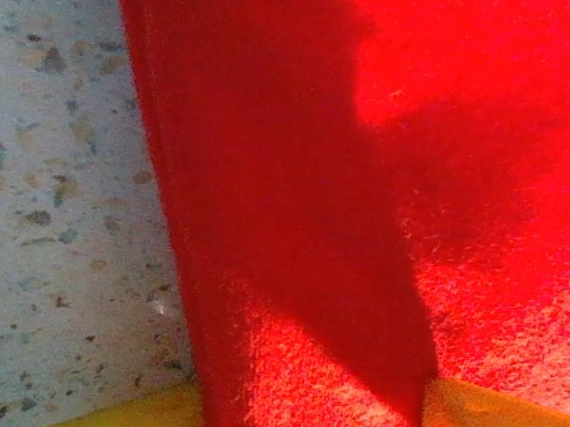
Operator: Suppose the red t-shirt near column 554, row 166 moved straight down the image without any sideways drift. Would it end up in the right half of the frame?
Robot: yes
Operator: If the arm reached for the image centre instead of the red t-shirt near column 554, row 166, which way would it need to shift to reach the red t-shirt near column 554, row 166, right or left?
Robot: right
